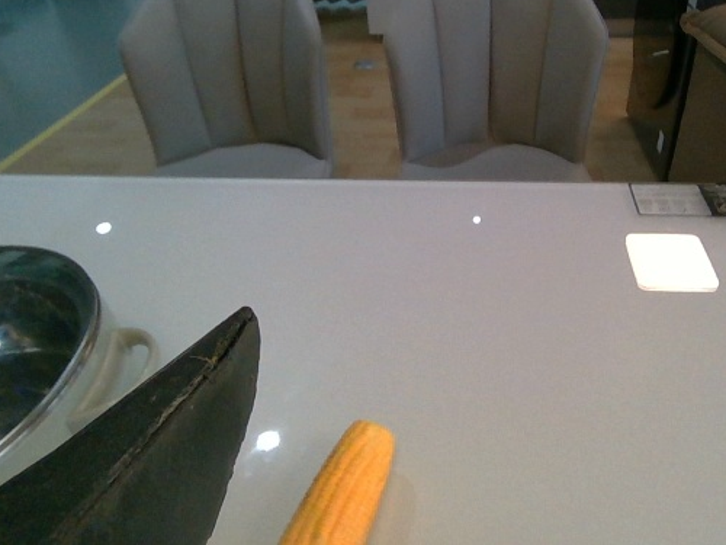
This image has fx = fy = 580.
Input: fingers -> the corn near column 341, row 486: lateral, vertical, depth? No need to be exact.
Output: Left 8 cm; down 27 cm; forward 15 cm
